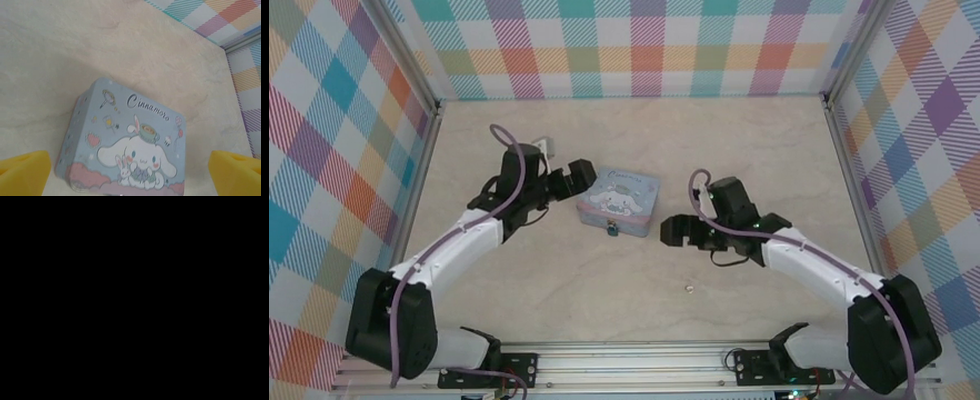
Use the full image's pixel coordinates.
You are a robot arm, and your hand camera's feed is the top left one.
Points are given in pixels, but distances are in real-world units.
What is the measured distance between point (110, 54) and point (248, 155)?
23.81 inches

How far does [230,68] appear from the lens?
750 mm

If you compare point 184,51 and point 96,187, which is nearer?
point 96,187

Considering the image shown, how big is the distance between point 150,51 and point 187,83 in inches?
5.74

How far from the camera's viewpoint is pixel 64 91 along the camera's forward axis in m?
0.246

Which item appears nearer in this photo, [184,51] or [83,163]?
[83,163]

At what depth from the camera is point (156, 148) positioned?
0.223m

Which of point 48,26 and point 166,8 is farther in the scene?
point 166,8

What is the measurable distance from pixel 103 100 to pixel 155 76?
219mm

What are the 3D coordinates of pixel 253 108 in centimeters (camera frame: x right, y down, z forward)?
(52.3, 3.9, 65.9)

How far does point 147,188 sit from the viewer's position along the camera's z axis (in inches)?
7.80

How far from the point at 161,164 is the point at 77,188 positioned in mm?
117

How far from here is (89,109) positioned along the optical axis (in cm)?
18.1

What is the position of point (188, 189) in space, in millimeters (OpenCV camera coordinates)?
(131, 199, 345)

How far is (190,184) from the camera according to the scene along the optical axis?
0.353 meters

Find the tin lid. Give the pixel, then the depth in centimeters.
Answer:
(130, 139), 20.2 centimeters

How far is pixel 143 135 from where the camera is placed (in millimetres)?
216

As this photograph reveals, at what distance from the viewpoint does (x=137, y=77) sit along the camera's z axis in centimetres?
34.5
